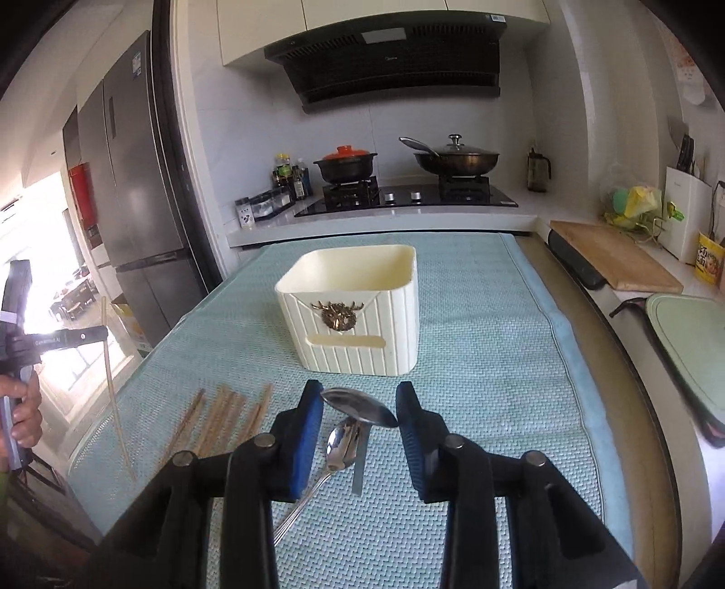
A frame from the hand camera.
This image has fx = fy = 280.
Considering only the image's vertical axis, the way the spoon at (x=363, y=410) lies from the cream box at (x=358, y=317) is down.
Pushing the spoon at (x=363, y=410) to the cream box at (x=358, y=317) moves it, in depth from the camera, farther
